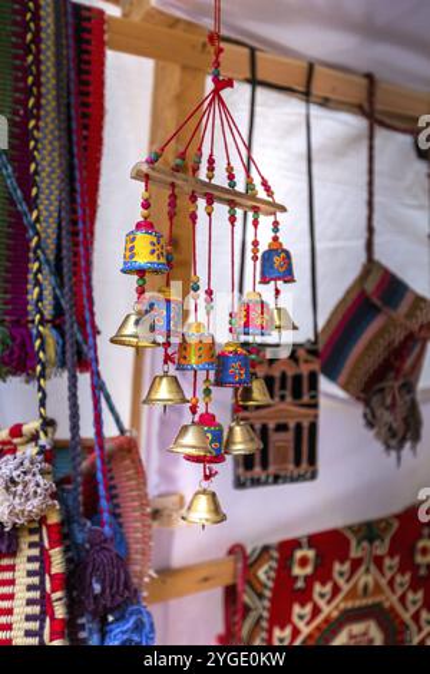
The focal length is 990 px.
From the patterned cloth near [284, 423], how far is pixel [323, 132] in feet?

1.7

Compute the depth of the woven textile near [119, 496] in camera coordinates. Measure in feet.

4.9

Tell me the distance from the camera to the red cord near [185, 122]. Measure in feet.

3.9

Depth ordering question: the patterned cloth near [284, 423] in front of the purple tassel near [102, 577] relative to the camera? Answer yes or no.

no

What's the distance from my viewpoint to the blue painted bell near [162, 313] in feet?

3.6

